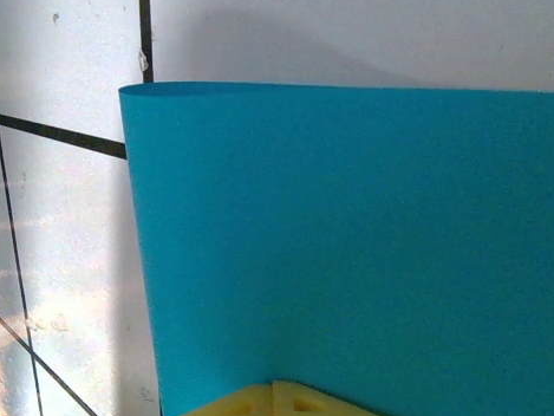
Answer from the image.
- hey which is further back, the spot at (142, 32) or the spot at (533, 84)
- the spot at (142, 32)
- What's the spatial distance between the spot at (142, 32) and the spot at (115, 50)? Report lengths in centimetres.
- 1.2 cm
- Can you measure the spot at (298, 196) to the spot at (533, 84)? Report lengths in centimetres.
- 3.3 cm
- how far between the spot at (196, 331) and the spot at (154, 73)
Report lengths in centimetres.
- 5.5 cm
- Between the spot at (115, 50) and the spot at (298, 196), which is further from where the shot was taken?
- the spot at (115, 50)
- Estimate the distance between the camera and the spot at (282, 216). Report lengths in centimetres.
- 7.3 cm
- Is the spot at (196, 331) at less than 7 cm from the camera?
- no
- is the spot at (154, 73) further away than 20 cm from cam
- no
